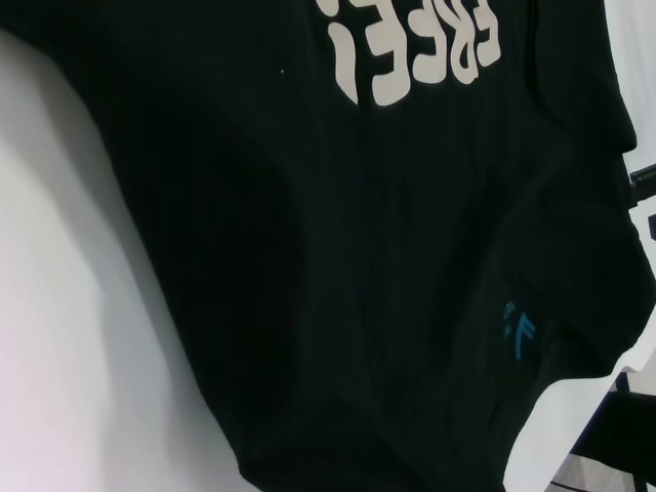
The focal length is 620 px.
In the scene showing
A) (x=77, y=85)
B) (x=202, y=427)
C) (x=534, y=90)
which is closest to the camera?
(x=77, y=85)

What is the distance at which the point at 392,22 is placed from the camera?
27.4cm

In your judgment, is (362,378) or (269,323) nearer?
(269,323)

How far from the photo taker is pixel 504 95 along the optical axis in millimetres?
356

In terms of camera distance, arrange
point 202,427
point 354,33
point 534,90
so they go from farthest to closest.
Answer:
point 534,90
point 354,33
point 202,427

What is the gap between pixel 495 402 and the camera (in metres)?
0.310

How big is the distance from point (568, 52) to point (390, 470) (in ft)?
1.090

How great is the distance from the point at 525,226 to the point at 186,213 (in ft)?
0.805

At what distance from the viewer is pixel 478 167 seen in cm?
32.1

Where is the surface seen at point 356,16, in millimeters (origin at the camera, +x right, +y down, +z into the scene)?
(14, -94, 253)

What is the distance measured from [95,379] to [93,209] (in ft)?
0.141

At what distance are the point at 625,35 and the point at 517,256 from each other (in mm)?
373

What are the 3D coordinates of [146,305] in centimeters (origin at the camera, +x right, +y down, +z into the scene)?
(-4.7, 1.5, 17.0)

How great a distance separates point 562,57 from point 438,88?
167 millimetres

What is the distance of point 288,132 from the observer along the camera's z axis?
0.177 metres

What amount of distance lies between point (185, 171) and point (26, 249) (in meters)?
0.042

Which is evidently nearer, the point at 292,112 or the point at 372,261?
the point at 292,112

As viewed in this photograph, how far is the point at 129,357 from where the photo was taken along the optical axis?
0.165m

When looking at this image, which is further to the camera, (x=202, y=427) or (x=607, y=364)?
(x=607, y=364)

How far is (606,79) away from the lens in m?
0.460

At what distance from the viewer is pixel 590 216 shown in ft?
1.372

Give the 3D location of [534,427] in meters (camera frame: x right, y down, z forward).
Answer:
(0.120, 0.101, 0.355)

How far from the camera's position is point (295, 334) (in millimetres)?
175
